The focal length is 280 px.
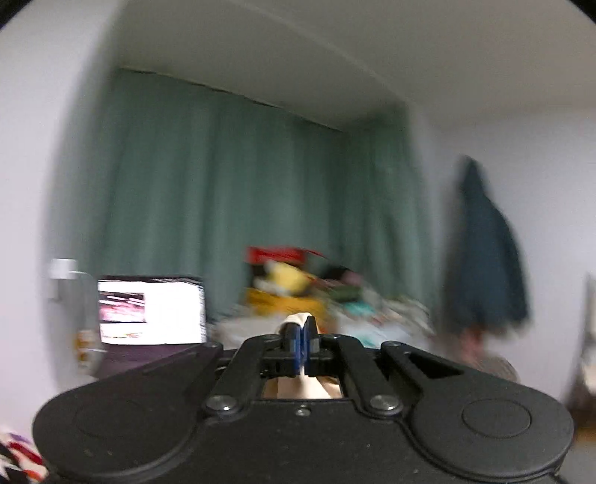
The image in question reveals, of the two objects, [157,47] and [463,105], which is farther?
[463,105]

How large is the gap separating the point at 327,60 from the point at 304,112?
47.8 centimetres

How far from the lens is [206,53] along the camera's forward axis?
3.216 feet

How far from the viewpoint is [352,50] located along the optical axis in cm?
100.9

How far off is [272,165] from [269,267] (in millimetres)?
584

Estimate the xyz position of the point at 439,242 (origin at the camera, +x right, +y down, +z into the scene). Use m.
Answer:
(0.792, -0.100, 1.510)

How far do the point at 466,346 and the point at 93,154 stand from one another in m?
2.062

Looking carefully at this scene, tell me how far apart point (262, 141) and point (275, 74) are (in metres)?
0.388

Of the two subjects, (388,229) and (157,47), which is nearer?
(157,47)

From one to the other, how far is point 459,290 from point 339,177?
101.7 cm

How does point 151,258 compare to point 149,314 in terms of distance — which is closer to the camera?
point 149,314

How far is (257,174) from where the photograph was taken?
55.30 inches

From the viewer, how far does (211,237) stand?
1241mm

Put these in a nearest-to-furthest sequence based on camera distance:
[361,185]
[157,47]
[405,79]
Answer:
[157,47] → [405,79] → [361,185]

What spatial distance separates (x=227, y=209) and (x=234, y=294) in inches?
16.15

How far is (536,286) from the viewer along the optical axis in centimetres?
121.4

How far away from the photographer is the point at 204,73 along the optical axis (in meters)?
1.130

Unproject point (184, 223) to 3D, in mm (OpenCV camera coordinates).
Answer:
(-541, -157, 1151)

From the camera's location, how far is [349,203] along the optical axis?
169.3 centimetres

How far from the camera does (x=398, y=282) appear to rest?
4.778ft

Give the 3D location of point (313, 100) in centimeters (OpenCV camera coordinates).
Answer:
(4.8, -92.5, 143.4)

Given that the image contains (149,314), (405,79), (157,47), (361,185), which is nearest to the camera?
(149,314)

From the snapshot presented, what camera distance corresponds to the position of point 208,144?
1224 millimetres
